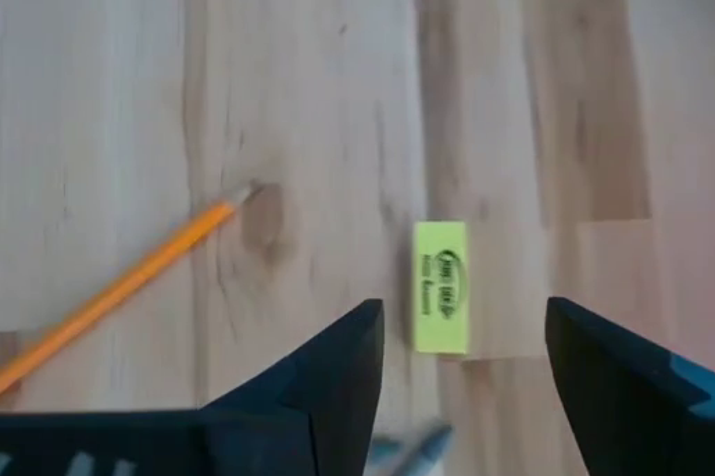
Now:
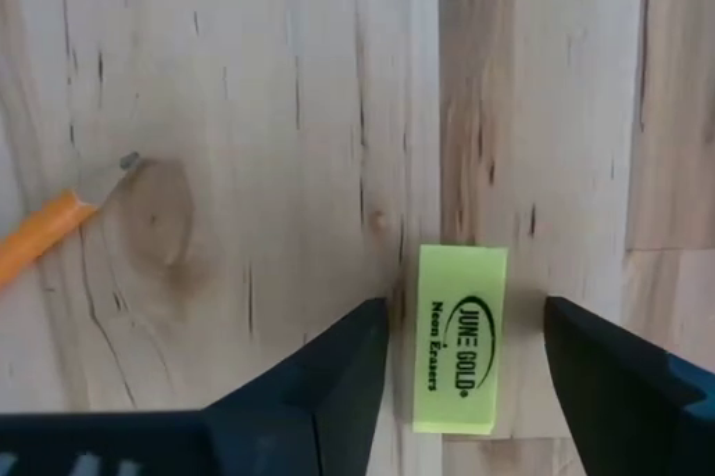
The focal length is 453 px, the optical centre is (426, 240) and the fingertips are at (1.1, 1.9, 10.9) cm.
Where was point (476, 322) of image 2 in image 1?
[450, 267]
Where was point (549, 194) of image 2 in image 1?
[492, 192]
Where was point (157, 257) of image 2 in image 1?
[260, 241]
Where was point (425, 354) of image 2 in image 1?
[420, 289]
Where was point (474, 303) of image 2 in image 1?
[448, 254]
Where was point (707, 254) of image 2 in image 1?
[593, 225]
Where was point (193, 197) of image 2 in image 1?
[285, 204]
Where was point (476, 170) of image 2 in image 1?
[447, 181]
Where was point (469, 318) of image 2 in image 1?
[446, 265]
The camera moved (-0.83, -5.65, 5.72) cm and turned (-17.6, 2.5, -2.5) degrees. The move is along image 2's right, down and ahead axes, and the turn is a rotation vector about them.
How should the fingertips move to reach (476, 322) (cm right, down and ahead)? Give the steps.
Same point in image 1: (450, 267)
Lens distortion: small
Corrected for the turn = (450, 267) rotated by (17.6, -2.5, 2.5) degrees = (432, 126)
Disparity in y = 126 - 322 = -196 px
Pixels from centre = 126 - 240 = -114 px
Depth = (focal length × move down - pixels from centre × move ahead) / disparity = (453 × (-5.65) - (-114) × 5.72) / (-196) = (-2559.45 - (-652.08)) / (-196) = -1907.37 / (-196) = 9.7 cm
Right of the camera = (x - centre x) × depth / focal length = (476 - 426) × 9.7 / 453 = 1.1 cm
Down from the camera = (y - centre y) × depth / focal length = (322 - 240) × 9.7 / 453 = 1.8 cm
Offset = (right, down, depth) - fingertips = (1.1, 1.8, 9.7) - (1.1, 1.9, 10.9) = (0.0, -0.1, -1.2) cm
Between the fingers? yes
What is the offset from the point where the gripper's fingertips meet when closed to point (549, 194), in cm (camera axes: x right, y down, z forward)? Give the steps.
Same point in image 1: (492, 192)
Lens distortion: small
Corrected for the turn = (492, 192) rotated by (17.6, -2.5, 2.5) degrees = (482, 45)
Disparity in y = 45 - 194 = -149 px
Pixels from centre = 45 - 240 = -195 px
Depth = (focal length × move down - pixels from centre × move ahead) / disparity = (453 × (-5.65) - (-195) × 5.72) / (-149) = (-2559.45 - (-1115.4)) / (-149) = -1444.05 / (-149) = 9.7 cm
Right of the camera = (x - centre x) × depth / focal length = (549 - 426) × 9.7 / 453 = 2.6 cm
Down from the camera = (y - centre y) × depth / focal length = (194 - 240) × 9.7 / 453 = -1.0 cm
Offset = (right, down, depth) - fingertips = (2.6, -1.0, 9.7) - (1.1, 1.9, 10.9) = (1.5, -2.9, -1.2) cm
Between the fingers? no
